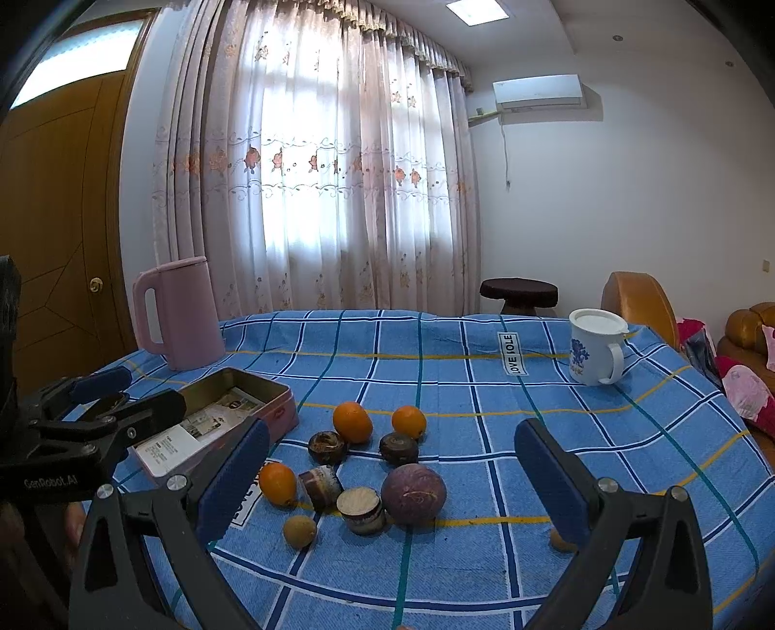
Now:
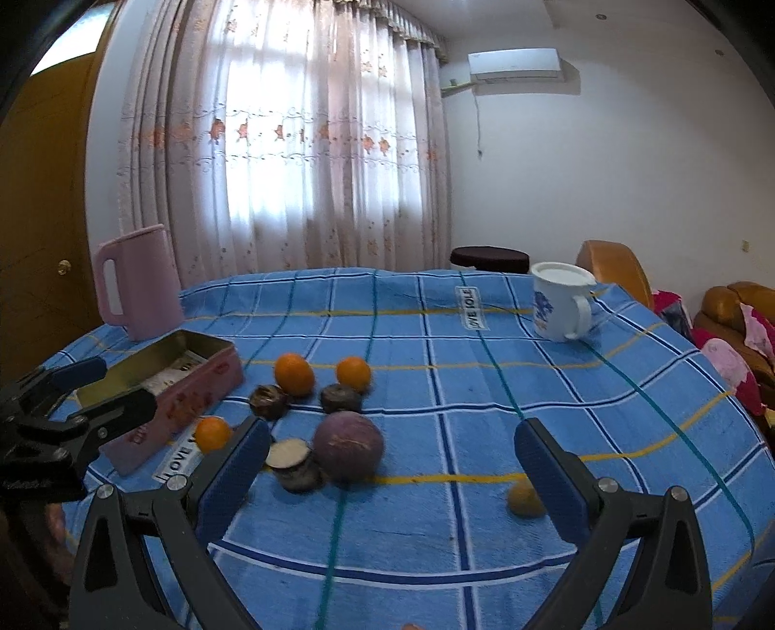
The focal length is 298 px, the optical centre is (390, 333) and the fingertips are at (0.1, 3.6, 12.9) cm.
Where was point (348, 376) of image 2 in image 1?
[405, 425]
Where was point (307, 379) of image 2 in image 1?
[366, 427]
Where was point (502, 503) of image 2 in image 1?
[546, 540]
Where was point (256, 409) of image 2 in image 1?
[317, 455]
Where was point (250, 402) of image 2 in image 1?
[309, 447]
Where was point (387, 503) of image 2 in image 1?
[448, 544]
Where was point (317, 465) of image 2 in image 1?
[384, 511]
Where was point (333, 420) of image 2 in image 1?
[403, 473]
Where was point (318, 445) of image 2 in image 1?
[389, 495]
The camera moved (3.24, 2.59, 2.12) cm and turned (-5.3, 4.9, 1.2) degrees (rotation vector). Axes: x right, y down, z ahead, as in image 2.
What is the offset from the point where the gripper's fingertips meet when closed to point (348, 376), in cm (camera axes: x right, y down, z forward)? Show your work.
Same point in image 1: (405, 425)
Lens distortion: small
With the camera's turn undone = (405, 425) rotated by (5.3, -4.9, -1.2) degrees = (381, 395)
Shift in x = 381 - 348 = 33 px
Pixels from centre = 381 - 390 = -9 px
Depth = (focal length × move right - pixels from centre × move ahead) / shift = (298 × 3.24 - (-9) × 2.12) / 33 = (965.52 - (-19.08)) / 33 = 984.6 / 33 = 29.8 cm
Right of the camera = (x - centre x) × depth / focal length = (348 - 390) × 29.8 / 298 = -4.2 cm
Down from the camera = (y - centre y) × depth / focal length = (376 - 333) × 29.8 / 298 = 4.3 cm
From the fingertips = (right, down, depth) - fingertips = (-4.2, 4.3, 29.8) - (0.1, 3.6, 12.9) = (-4.3, 0.7, 16.9) cm
Between the fingers? no
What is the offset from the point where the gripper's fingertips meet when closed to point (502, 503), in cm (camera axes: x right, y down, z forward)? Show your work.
Same point in image 1: (546, 540)
Lens distortion: too large to triangulate
Depth by eye ≈ 16.7 cm
Right of the camera ≈ 7.6 cm
Down from the camera ≈ 11.4 cm
From the fingertips = (right, down, depth) - fingertips = (7.6, 11.4, 16.7) - (0.1, 3.6, 12.9) = (7.5, 7.8, 3.8) cm
Between the fingers? no
